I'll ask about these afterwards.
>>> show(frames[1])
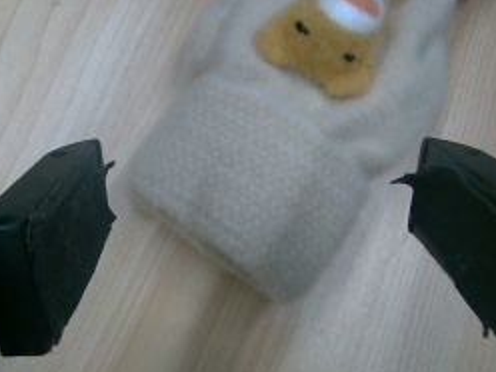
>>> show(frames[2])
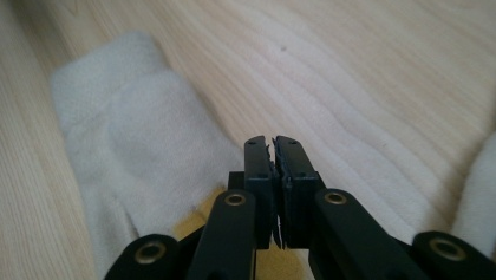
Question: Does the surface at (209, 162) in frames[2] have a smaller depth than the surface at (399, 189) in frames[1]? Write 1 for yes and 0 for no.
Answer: 1

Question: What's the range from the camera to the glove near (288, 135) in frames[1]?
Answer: 0.142 metres.

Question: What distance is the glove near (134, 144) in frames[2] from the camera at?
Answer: 0.138 metres.

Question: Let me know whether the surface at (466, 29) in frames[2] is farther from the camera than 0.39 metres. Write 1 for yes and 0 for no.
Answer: 0

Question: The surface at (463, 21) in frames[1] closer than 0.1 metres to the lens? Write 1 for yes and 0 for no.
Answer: 0

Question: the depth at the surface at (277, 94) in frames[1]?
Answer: 0.147 metres.

